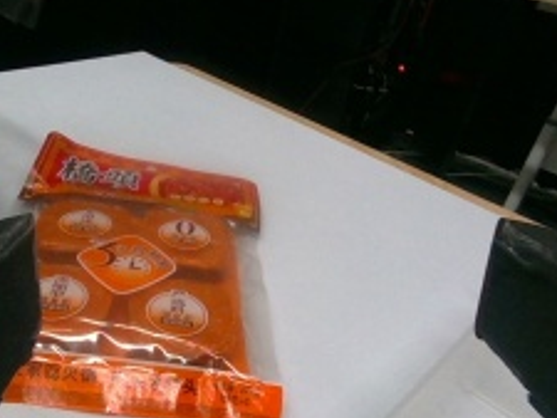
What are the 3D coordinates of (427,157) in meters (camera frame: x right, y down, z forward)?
(0.587, -0.209, 2.279)

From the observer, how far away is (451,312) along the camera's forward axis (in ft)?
1.301

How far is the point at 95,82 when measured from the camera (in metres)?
0.642

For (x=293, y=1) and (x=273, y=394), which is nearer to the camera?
(x=273, y=394)

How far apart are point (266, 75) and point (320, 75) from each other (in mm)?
186

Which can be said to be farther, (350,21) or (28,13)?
(350,21)

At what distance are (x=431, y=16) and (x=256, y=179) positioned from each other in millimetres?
1937

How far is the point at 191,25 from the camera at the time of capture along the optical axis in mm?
1731

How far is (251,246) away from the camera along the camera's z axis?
0.408 m

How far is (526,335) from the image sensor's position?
84 millimetres

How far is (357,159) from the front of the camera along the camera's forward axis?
59.3 centimetres

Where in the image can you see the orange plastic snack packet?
(144, 186)

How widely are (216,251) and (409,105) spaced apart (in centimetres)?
213.6

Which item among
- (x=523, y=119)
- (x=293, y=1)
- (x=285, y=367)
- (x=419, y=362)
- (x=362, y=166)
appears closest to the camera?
(x=285, y=367)

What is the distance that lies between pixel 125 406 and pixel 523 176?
1759 mm

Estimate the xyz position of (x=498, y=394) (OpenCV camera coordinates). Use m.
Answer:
(0.125, 0.107, 0.326)

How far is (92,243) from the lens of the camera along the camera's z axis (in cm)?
33.3

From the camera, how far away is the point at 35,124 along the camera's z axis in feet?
1.692
